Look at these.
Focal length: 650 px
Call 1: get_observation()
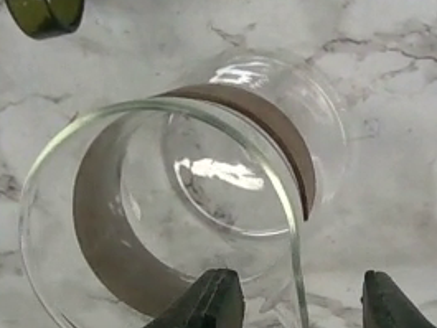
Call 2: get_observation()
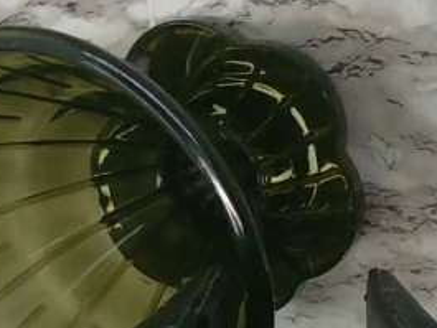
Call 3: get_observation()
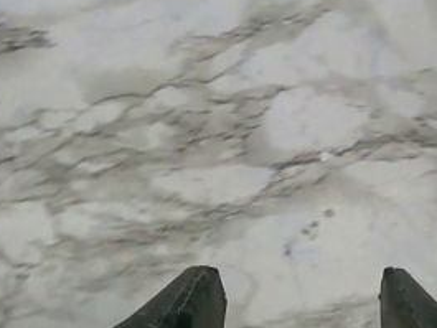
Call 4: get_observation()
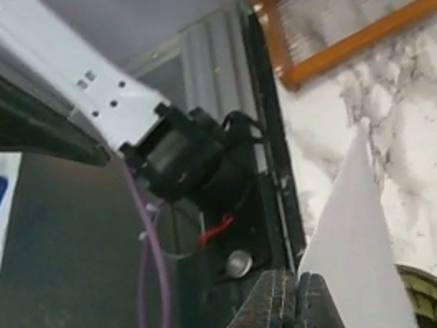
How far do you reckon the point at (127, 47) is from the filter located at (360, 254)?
77.0 cm
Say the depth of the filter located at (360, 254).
19.6 cm
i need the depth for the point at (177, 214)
74.1 cm
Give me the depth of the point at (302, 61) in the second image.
18.6 cm
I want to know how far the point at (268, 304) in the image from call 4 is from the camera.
11.6 cm
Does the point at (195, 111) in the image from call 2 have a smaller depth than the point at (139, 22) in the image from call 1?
yes
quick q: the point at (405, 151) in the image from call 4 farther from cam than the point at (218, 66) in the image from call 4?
no
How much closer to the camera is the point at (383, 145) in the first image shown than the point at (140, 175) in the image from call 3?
14.9 cm
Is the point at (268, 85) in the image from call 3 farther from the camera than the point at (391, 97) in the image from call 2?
yes
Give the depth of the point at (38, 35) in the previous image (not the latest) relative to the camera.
44.3 cm
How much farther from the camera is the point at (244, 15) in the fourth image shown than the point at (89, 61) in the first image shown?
55.0 cm
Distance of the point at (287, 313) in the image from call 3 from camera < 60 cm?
yes
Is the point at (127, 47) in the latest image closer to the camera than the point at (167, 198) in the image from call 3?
no
